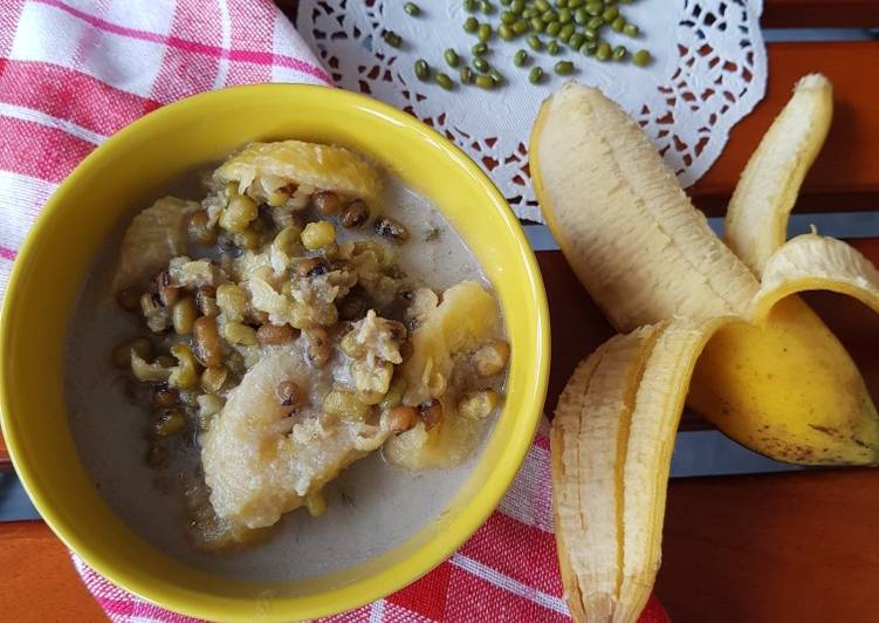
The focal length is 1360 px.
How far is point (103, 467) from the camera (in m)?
0.307
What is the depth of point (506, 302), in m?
0.316
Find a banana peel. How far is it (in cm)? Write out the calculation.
Position in the image: (778, 172)
Endpoints: (741, 259), (821, 76)
Size in pixels = √((821 − 741)² + (259 − 76)²) = 200 px
Actual size ≈ 5.3 cm
Distance from the camera = focal length × actual size / size in pixels = 1360 × 5.3 / 200 = 36.0 cm
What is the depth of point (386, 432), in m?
0.299
